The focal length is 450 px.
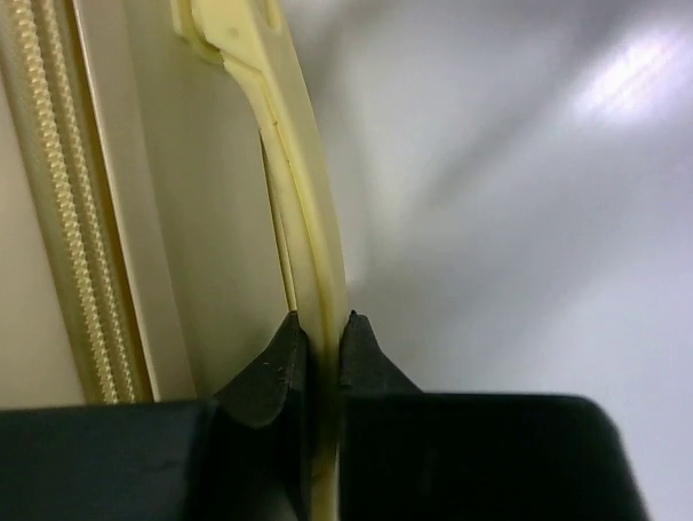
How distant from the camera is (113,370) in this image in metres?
0.136

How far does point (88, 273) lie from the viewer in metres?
0.129

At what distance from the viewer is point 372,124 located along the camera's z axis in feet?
0.578

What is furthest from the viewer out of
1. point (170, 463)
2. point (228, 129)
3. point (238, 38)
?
point (228, 129)

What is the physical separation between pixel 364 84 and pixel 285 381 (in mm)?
127

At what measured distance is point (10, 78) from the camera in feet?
0.381

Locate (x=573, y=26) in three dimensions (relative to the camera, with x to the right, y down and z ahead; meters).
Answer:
(0.072, -0.074, 0.141)

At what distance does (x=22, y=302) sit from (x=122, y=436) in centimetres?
12.5

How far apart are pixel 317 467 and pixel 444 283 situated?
3.68 inches

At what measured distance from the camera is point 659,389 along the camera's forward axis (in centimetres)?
15.5

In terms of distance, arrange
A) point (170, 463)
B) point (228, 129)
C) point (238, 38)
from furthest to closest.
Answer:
point (228, 129), point (238, 38), point (170, 463)

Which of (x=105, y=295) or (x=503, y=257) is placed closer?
(x=105, y=295)

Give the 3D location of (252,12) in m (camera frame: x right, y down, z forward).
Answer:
(-0.023, -0.062, 0.112)

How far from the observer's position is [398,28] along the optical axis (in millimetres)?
163

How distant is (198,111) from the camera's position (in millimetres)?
146

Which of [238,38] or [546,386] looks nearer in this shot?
[238,38]

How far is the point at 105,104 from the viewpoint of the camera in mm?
123

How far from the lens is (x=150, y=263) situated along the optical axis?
0.135 metres

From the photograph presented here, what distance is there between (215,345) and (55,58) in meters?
0.093

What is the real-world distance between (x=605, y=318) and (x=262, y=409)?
0.445 ft

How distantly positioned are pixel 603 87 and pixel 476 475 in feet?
0.495

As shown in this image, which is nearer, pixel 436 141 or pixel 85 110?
pixel 85 110

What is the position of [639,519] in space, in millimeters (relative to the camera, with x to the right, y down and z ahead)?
(19, 17, 28)
